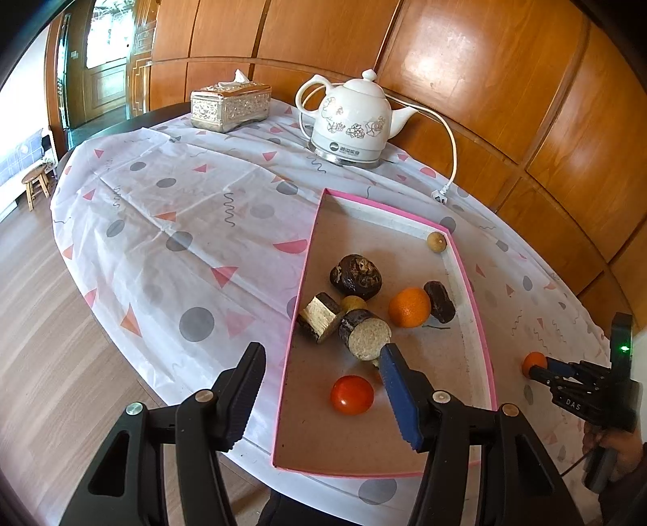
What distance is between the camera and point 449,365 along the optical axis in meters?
0.212

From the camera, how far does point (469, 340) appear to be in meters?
0.226

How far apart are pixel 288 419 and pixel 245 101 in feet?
1.887

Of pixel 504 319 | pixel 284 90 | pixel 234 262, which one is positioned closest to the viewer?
pixel 234 262

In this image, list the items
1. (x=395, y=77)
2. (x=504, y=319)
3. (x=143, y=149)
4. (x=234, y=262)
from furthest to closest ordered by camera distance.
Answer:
(x=395, y=77), (x=143, y=149), (x=504, y=319), (x=234, y=262)

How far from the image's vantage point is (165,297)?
0.619 feet

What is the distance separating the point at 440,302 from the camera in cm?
21.9

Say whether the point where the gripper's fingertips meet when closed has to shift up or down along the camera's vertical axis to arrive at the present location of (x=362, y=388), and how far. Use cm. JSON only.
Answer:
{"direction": "down", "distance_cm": 3.9}

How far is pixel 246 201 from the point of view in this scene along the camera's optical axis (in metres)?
0.296

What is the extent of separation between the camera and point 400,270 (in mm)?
277

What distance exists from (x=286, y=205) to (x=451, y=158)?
15.81 inches

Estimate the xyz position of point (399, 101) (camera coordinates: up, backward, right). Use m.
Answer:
(0.403, -0.427, 0.174)

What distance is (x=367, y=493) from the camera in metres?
0.138

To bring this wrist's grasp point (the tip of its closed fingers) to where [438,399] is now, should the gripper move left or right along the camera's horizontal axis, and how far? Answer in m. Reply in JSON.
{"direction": "right", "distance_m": 0.041}

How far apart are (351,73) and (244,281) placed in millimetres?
552

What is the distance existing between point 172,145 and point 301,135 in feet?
0.909

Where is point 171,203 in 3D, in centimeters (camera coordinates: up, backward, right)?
(9.9, -26.3, -19.1)

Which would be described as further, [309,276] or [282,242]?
[282,242]

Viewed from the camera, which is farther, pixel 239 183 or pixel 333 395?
pixel 239 183

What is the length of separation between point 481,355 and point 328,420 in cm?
16.0

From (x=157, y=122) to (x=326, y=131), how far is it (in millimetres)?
462

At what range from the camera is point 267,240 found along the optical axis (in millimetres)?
260

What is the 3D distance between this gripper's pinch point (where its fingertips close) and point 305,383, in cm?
6.1

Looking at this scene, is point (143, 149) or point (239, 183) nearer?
point (239, 183)

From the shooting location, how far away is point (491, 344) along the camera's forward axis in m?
0.250

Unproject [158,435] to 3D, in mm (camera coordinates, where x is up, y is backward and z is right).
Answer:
(-49, -56, -52)

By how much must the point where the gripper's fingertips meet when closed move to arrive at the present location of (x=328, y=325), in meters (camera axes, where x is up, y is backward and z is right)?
(0.003, -0.048, 0.005)
